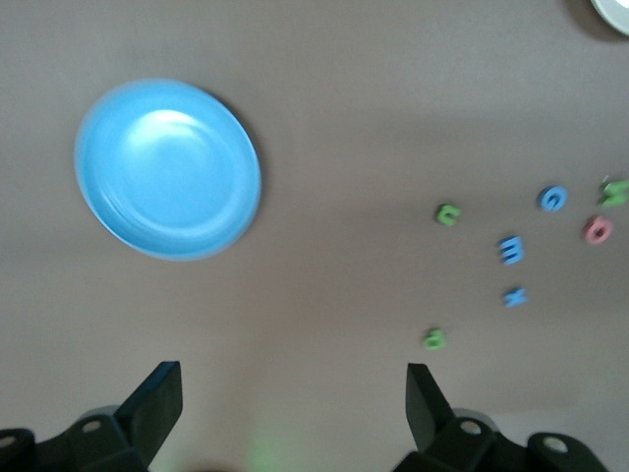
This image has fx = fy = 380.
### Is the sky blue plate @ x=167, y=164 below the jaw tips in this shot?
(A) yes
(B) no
(B) no

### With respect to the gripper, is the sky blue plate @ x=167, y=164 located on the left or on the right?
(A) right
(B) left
(B) left

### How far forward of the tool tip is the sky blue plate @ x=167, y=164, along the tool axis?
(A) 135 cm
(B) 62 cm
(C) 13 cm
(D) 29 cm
(D) 29 cm

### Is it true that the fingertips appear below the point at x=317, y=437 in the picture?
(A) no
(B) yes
(A) no

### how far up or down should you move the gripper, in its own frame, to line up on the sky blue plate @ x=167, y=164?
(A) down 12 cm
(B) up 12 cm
(B) up 12 cm

